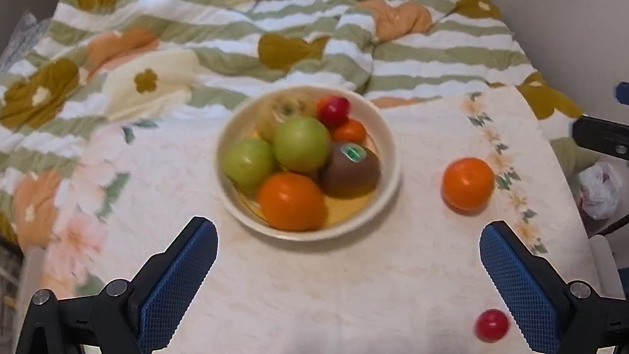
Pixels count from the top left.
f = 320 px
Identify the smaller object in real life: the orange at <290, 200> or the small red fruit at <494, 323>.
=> The small red fruit.
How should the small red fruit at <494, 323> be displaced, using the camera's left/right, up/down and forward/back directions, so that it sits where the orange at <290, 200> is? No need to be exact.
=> Left: 18 cm, then up: 11 cm, then forward: 5 cm.
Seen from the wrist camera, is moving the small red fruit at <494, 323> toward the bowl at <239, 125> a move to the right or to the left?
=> Left.
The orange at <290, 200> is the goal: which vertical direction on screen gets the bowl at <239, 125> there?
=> Down.
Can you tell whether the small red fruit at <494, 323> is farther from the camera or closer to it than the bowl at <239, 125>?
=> Closer.
